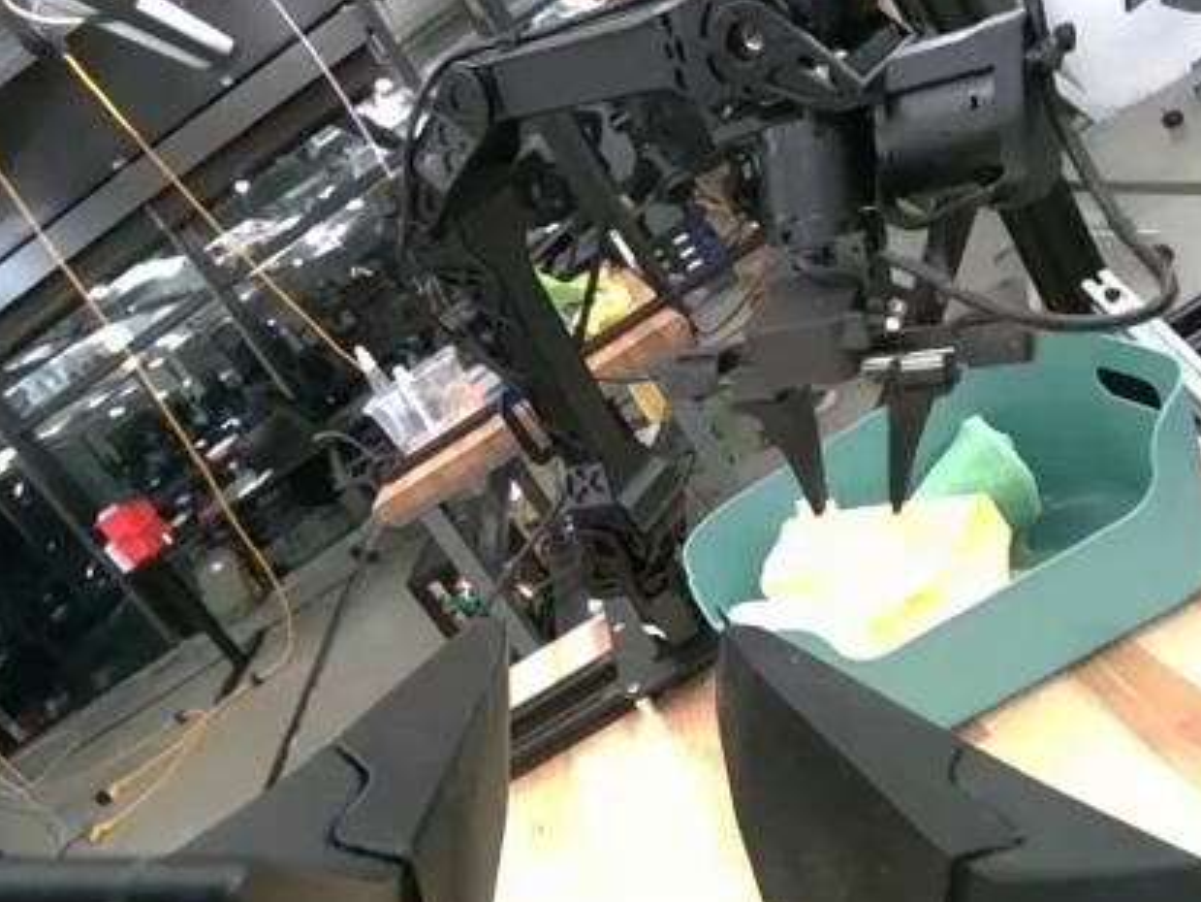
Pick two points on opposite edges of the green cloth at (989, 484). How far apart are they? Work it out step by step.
Actual size: about 6.5 cm
Opposite edges: (944, 454), (1035, 515)
Size in the image = sqrt((1035 - 944)^2 + (515 - 454)^2) = 110 px
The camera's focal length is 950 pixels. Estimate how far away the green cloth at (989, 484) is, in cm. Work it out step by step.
Distance = focal length * actual size / size in the image = 950 * 6.5 / 110 = 56.1 cm
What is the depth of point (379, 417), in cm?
233.0
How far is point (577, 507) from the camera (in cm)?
70.0
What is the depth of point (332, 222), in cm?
450.7
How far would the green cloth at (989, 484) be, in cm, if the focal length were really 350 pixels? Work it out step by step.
Distance = focal length * actual size / size in the image = 350 * 6.5 / 110 = 20.7 cm
